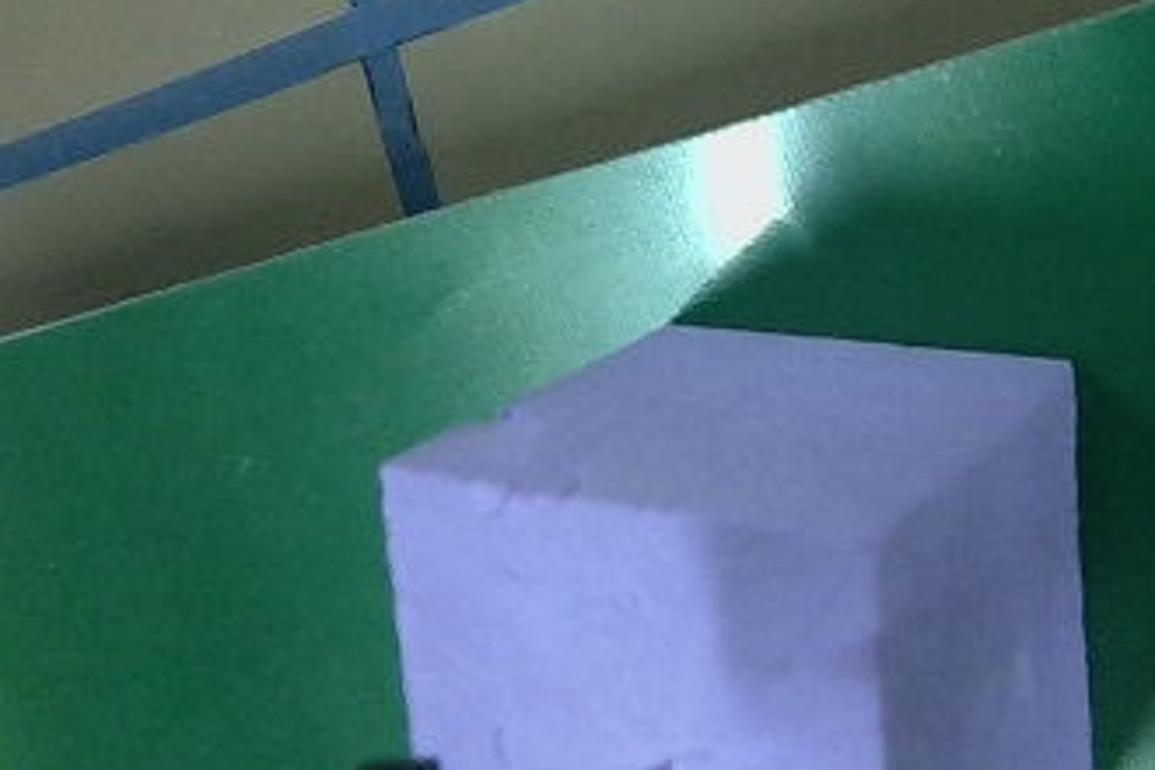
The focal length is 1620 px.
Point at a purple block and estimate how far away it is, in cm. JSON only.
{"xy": [740, 603], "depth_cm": 16.4}
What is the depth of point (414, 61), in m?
0.324
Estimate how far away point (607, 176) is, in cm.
23.0
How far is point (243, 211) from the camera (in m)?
0.351
